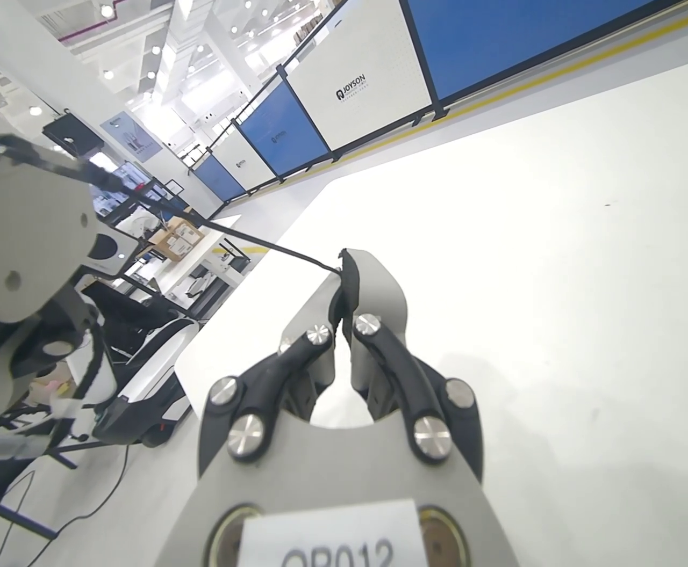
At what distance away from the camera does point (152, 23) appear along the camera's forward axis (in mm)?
4037

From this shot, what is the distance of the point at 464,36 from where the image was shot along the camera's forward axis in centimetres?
168.7

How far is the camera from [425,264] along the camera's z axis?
0.282 m

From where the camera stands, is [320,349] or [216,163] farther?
[216,163]

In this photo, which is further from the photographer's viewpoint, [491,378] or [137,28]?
[137,28]

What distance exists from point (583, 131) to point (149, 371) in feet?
5.992

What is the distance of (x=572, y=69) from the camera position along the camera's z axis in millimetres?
1441

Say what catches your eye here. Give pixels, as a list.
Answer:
- zip tie [257,242]

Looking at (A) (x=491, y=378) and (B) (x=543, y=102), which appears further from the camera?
(B) (x=543, y=102)

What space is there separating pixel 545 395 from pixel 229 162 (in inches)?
168.75

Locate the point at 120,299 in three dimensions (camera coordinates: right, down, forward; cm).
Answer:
(-159.8, 19.8, 168.0)

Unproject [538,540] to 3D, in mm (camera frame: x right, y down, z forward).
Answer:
(95, 135, 119)

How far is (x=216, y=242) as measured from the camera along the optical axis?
4.159ft

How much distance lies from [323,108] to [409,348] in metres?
2.793

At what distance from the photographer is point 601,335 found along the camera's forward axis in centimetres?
15.9

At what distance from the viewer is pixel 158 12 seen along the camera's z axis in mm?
3976

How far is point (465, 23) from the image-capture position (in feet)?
5.362

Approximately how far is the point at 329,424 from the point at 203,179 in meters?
5.005
